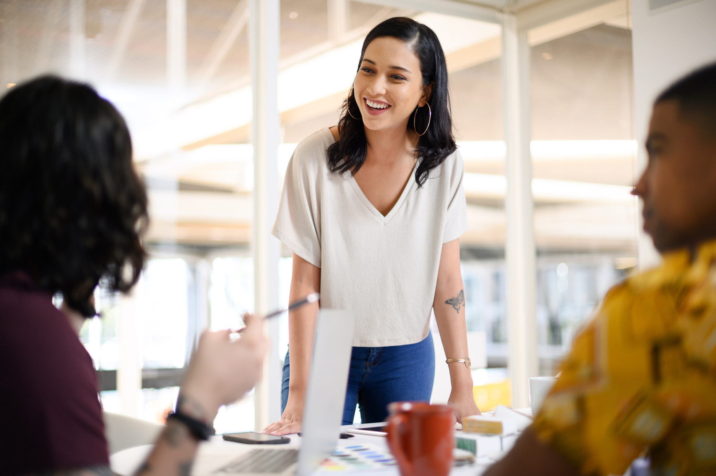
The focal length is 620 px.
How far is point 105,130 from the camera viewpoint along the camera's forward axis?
0.81 meters

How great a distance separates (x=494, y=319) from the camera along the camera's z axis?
4281mm

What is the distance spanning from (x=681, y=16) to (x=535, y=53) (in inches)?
46.9

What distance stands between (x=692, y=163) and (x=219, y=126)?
3.02 metres

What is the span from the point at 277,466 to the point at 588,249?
11.0 ft

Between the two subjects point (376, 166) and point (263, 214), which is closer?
point (376, 166)

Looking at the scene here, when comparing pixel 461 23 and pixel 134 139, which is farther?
pixel 461 23

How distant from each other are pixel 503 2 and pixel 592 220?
1.60 meters

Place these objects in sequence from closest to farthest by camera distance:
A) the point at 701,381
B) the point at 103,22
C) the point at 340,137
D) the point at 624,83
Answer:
the point at 701,381
the point at 340,137
the point at 103,22
the point at 624,83

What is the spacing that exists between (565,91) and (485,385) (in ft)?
6.61

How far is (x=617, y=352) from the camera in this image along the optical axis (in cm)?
58

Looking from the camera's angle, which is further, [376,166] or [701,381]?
[376,166]

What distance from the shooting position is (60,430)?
2.27 ft

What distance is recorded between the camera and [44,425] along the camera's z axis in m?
0.69

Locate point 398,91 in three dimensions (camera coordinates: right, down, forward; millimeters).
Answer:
(121, -432, 1816)

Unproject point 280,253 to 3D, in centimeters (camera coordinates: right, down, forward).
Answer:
(-44, 9, 345)

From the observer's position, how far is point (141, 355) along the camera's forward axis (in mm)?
3139

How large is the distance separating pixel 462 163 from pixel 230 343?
124 centimetres

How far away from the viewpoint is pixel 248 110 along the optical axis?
137 inches

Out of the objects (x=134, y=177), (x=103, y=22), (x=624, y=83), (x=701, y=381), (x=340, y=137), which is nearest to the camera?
(x=701, y=381)

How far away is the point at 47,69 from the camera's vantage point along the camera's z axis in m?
2.92

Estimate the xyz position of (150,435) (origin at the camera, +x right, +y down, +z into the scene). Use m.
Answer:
(-0.67, 0.64, 1.99)

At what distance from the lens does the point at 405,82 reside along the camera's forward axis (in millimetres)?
1831
